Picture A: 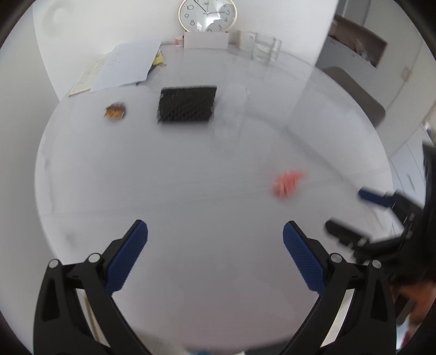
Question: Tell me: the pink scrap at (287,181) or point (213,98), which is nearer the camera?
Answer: pink scrap at (287,181)

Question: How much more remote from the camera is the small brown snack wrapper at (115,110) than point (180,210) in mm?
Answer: 67

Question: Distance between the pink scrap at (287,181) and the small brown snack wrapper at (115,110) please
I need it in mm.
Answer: 374

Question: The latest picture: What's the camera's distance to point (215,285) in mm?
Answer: 189

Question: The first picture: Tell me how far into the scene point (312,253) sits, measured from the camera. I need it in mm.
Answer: 72

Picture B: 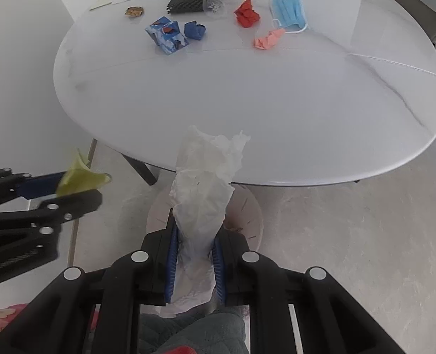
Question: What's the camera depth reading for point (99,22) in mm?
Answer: 475

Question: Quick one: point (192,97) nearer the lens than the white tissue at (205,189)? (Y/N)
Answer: N

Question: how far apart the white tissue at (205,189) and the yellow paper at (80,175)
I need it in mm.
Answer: 115

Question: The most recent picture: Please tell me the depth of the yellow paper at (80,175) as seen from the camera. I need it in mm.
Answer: 149

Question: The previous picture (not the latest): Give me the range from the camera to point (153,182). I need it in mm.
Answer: 253

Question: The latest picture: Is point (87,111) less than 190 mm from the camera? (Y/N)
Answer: N

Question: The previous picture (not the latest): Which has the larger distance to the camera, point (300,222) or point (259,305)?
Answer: point (300,222)

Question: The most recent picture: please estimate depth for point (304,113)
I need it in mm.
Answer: 276

